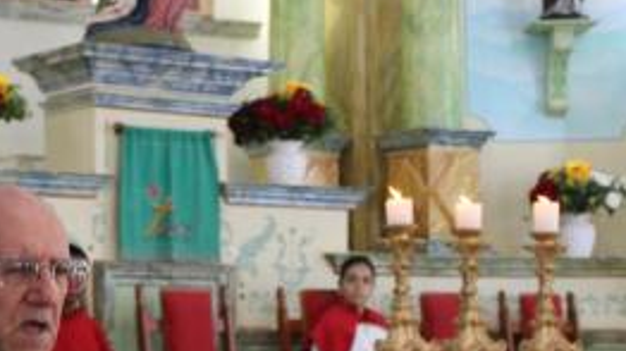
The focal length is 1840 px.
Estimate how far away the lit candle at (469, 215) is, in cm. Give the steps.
Endpoints: (466, 195), (466, 232)
Real span ~ 11.9 cm
Span in pixels = 232 - 195 = 37 px
Depth = focal length * real span / span in pixels = 1840 * 11.9 / 37 = 591.8 cm
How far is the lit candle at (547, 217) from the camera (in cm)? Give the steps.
Endpoints: (544, 196), (544, 234)
Real span ~ 12.7 cm
Span in pixels = 234 - 196 = 38 px
Depth = focal length * real span / span in pixels = 1840 * 12.7 / 38 = 614.9 cm
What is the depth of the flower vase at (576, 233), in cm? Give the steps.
Endpoints: (578, 213), (578, 258)
Real span ~ 27.8 cm
Span in pixels = 258 - 213 = 45 px
Depth = focal length * real span / span in pixels = 1840 * 27.8 / 45 = 1136.7 cm
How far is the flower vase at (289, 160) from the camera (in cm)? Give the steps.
Endpoints: (286, 140), (286, 185)
Real span ~ 24.8 cm
Span in pixels = 185 - 140 = 45 px
Depth = focal length * real span / span in pixels = 1840 * 24.8 / 45 = 1014.0 cm
